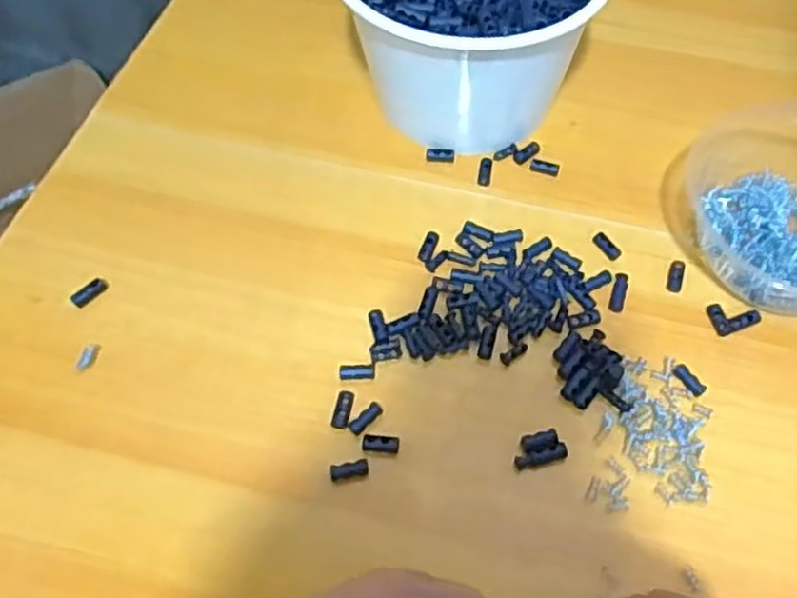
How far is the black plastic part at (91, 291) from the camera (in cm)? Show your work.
Opposite edges: (73, 304), (105, 280)
True span: about 2.3 cm
Span in pixels = sqrt((105 - 73)^2 + (304 - 280)^2) = 40 px
Focal length: about 760 px
Distance = focal length * true span / span in pixels = 760 * 2.3 / 40 = 43.7 cm
